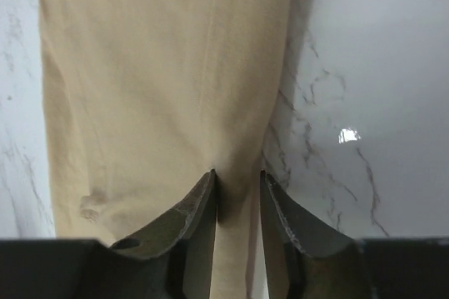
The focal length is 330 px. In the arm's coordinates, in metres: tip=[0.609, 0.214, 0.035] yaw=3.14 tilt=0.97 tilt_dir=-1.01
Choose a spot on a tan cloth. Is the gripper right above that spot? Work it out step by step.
Tan cloth: at (162, 26)
Where the gripper would land: (242, 178)
Error right in the picture ≈ -0.056 m
Error up in the picture ≈ 0.078 m
Picture right, in the arm's axes = (cos(yaw), sin(yaw)) = (cos(3.14), sin(3.14)) = (-1.000, 0.002)
Picture up, in the arm's axes = (-sin(yaw), cos(yaw)) = (-0.002, -1.000)
Move = error right × picture right + error up × picture up = -0.056 × (-1.000, 0.002) + 0.078 × (-0.002, -1.000) = (0.056, -0.078) m
Target = tip + move = (0.609, 0.214) + (0.056, -0.078) = (0.665, 0.136) m
Length of the move = √(0.056² + (-0.078)²) = 0.096 m
Lined up (within 0.02 m)? 0.096 ≥ 0.02, so no
